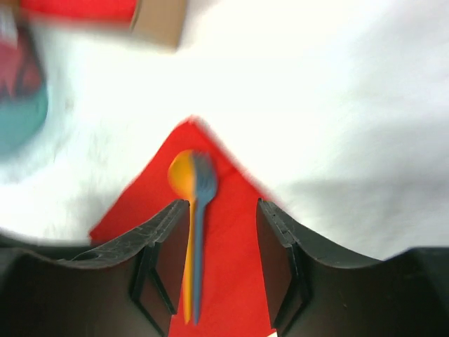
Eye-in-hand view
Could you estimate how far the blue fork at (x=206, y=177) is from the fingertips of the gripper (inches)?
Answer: Straight-line range from the fingertips to the blue fork at (x=206, y=177): 4.1 inches.
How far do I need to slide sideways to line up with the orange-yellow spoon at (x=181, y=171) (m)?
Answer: The side offset from the fingertips to the orange-yellow spoon at (x=181, y=171) works out to 0.036 metres left.
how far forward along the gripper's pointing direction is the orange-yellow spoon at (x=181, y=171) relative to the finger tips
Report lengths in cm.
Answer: To be level with the orange-yellow spoon at (x=181, y=171), the gripper must still advance 8.4 centimetres.
